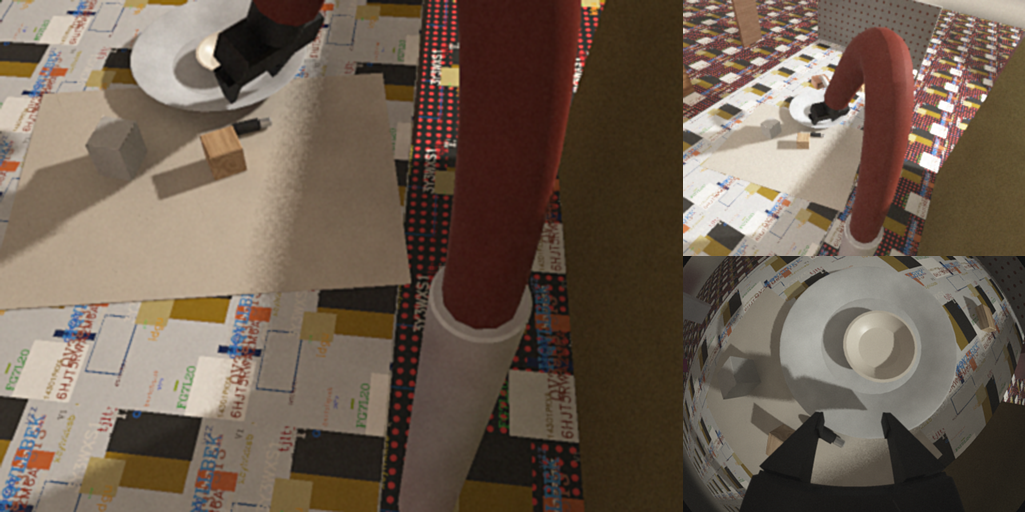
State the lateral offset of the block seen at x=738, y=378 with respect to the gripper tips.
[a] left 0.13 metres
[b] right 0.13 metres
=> [a]
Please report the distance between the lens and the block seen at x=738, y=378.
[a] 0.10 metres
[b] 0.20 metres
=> [a]
